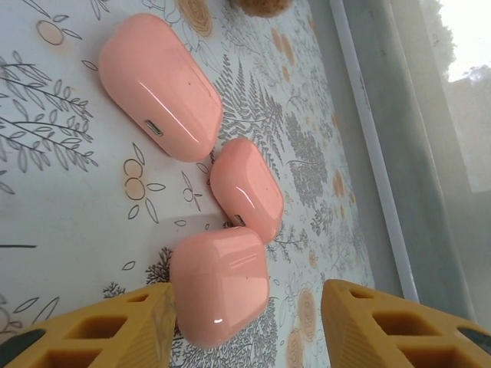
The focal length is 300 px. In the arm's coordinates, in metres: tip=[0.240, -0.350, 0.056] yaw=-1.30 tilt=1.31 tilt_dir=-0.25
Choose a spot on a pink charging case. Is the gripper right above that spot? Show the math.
Pink charging case: pixel (150, 76)
Spot straight below the gripper: (178, 304)
Gap right in the image ≈ -0.040 m
Gap up in the image ≈ 0.070 m
Image right, in the arm's axes = (cos(yaw), sin(yaw)) = (cos(-1.30), sin(-1.30)) = (0.267, -0.964)
Image up, in the arm's axes = (-sin(yaw), cos(yaw)) = (0.964, 0.267)
Move = gap right × image right + gap up × image up = -0.040 × (0.267, -0.964) + 0.070 × (0.964, 0.267) = (0.057, 0.057) m
New position = tip + move = (0.240, -0.350) + (0.057, 0.057) = (0.297, -0.293) m
Distance to move = √(0.057² + 0.057²) = 0.081 m
Lined up (within 0.02 m)? 0.081 ≥ 0.02, so no
